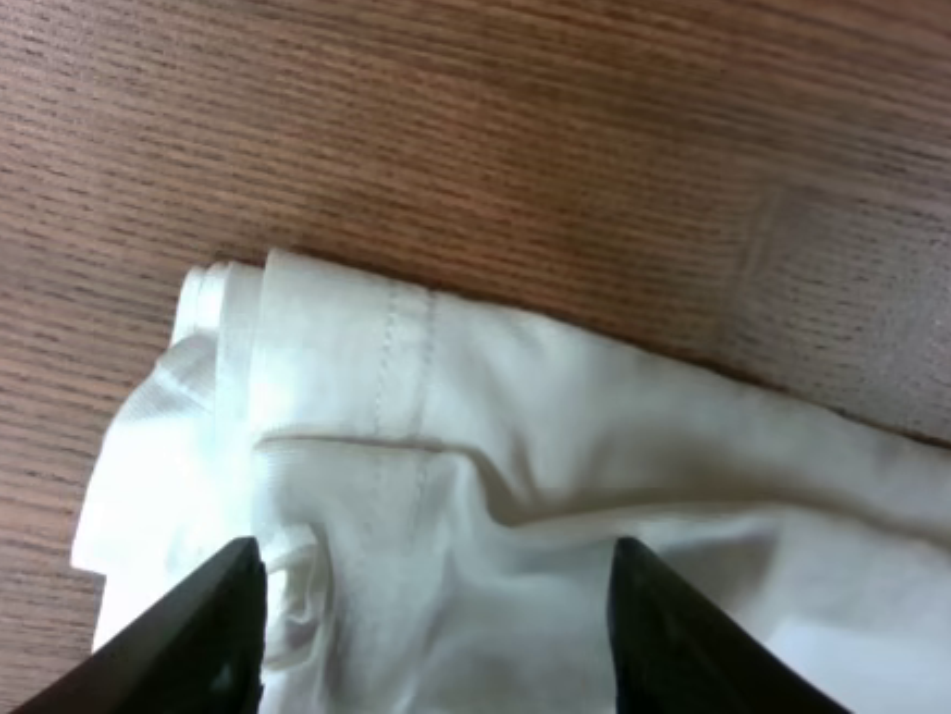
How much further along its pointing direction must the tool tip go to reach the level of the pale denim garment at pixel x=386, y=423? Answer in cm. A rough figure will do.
3 centimeters or so.

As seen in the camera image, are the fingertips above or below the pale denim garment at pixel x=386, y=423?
The fingertips appear below the pale denim garment at pixel x=386, y=423 in the camera image.

